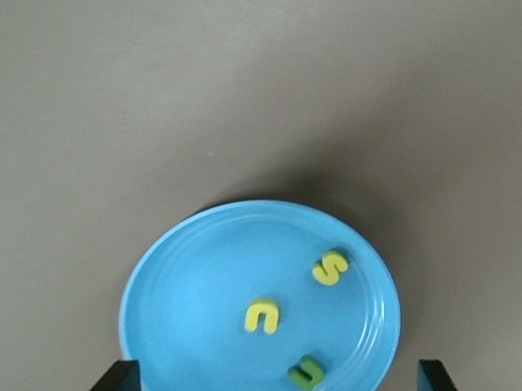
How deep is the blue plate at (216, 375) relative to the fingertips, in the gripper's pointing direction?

18.5 cm.

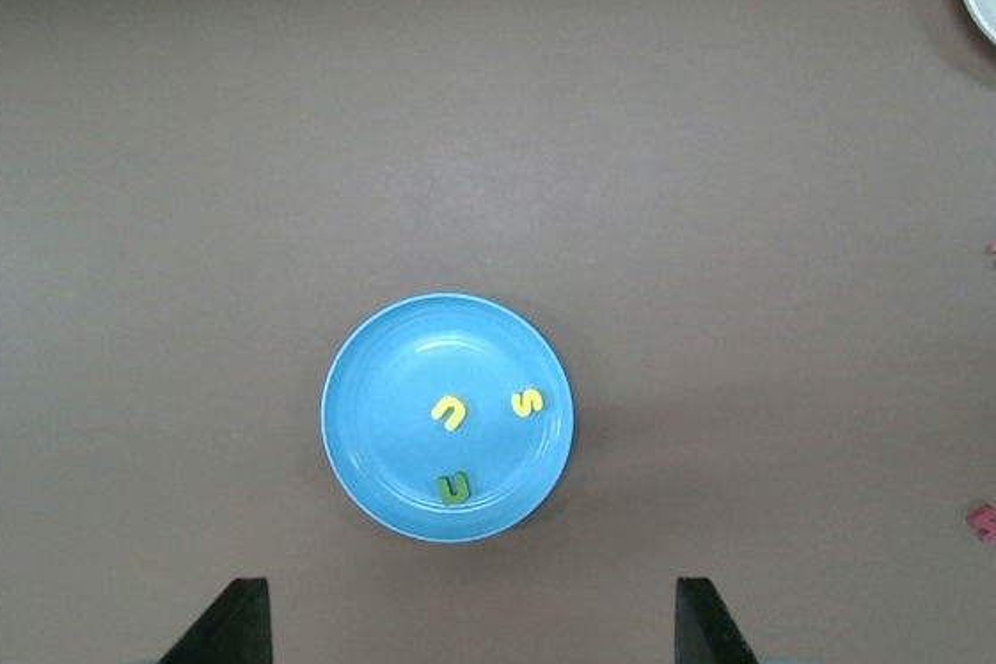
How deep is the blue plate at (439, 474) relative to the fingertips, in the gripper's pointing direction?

38.5 cm.

